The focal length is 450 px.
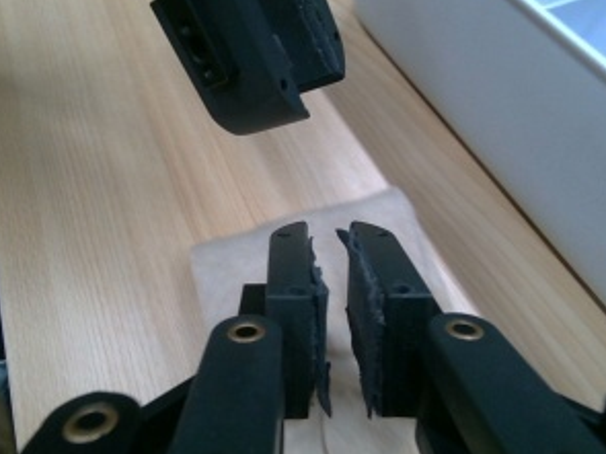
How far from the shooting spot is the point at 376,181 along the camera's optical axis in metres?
0.21

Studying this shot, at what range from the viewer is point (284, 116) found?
0.11 m

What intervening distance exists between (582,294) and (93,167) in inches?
8.86

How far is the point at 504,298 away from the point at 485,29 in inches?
4.16

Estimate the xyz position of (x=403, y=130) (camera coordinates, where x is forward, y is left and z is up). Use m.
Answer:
(0.228, -0.051, 0.049)

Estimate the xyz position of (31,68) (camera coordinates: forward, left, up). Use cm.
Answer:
(25.0, 15.6, 9.1)

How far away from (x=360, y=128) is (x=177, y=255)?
0.363 feet

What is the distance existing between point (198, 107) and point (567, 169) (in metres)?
0.17

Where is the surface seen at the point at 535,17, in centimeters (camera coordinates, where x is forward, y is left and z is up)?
(14.8, -7.6, 6.9)

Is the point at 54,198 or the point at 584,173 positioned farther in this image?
the point at 54,198

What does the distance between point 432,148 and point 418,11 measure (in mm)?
64

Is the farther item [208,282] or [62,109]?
[62,109]

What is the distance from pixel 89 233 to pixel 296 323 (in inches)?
6.38

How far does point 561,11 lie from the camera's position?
0.19m

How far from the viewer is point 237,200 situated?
20.6cm

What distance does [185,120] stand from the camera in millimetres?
231

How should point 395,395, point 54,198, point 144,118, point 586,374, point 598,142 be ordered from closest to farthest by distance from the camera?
point 395,395, point 598,142, point 586,374, point 54,198, point 144,118

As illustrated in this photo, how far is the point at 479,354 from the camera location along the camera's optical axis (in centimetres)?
5.7

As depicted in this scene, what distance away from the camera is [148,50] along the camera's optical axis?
25.8 centimetres

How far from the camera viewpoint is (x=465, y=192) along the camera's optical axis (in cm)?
20.8

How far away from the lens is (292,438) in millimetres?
155

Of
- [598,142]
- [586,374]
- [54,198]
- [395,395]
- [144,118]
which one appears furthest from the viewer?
[144,118]

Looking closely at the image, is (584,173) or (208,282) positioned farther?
(208,282)
